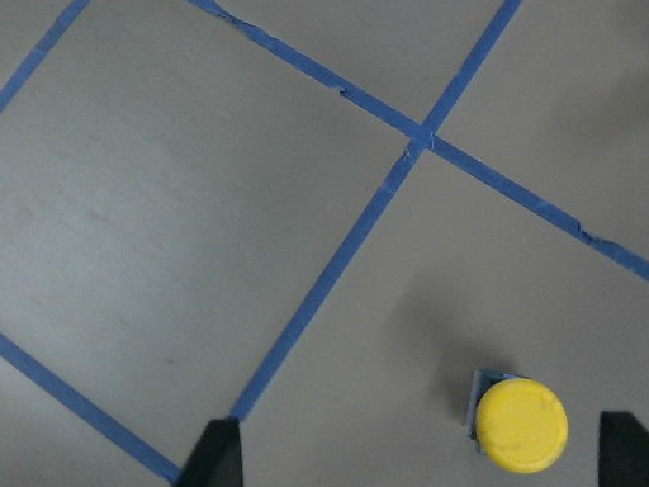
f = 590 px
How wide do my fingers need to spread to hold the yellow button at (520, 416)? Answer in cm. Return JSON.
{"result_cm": 4}

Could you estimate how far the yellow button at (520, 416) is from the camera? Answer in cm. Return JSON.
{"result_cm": 25}

